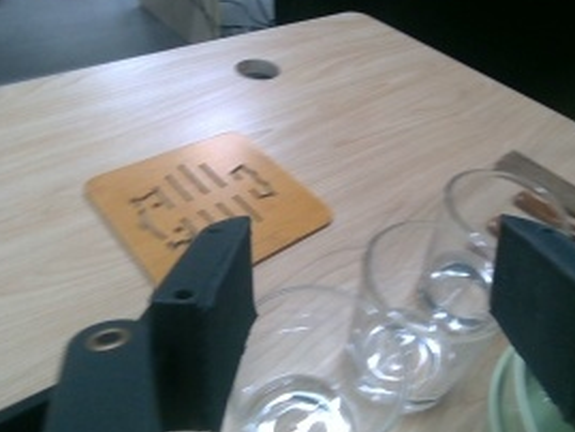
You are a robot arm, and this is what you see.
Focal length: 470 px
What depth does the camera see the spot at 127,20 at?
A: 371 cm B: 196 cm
B

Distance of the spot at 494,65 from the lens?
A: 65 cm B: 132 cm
B

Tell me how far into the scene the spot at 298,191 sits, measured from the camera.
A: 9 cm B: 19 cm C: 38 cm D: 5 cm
C

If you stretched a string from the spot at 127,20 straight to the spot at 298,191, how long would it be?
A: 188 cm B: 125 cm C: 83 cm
A

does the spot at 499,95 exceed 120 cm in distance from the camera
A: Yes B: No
B

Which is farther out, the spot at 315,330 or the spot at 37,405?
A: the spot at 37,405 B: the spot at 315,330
B

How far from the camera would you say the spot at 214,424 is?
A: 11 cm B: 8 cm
B

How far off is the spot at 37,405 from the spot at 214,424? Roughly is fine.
3 cm

